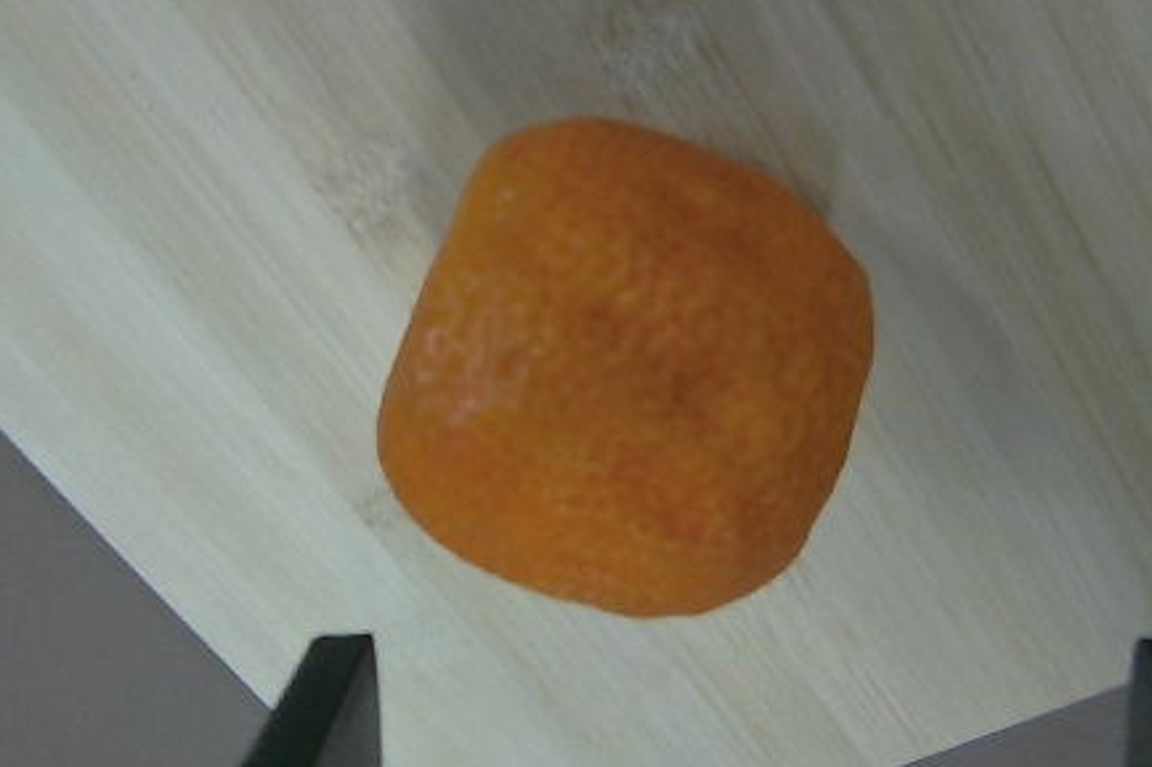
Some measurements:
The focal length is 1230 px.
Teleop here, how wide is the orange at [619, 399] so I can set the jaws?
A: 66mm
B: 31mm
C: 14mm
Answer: A: 66mm
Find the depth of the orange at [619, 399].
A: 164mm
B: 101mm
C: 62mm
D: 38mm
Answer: A: 164mm
